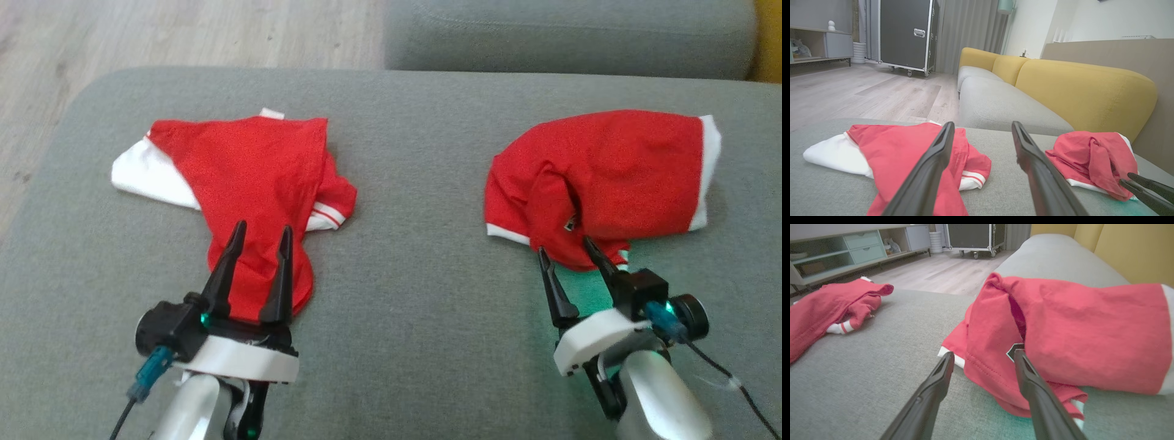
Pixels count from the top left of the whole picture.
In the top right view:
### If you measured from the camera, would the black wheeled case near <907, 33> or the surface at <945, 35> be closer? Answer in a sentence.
When the black wheeled case near <907, 33> and the surface at <945, 35> are compared by distance to the camera, the closer is the black wheeled case near <907, 33>.

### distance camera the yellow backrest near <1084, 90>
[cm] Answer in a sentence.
Along the camera's viewing axis, the yellow backrest near <1084, 90> is 79.7 centimeters out.

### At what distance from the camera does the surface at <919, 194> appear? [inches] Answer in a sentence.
Looking through the camera, the surface at <919, 194> is about 2.4 inches away.

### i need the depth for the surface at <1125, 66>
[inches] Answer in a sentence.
The surface at <1125, 66> sits 34.7 inches from the camera.

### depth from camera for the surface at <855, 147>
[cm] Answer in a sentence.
Measured from the camera, the surface at <855, 147> is 24.7 centimeters away.

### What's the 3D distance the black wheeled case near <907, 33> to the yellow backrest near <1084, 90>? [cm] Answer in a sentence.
The distance separating the black wheeled case near <907, 33> and the yellow backrest near <1084, 90> is roughly 236.4 centimeters.

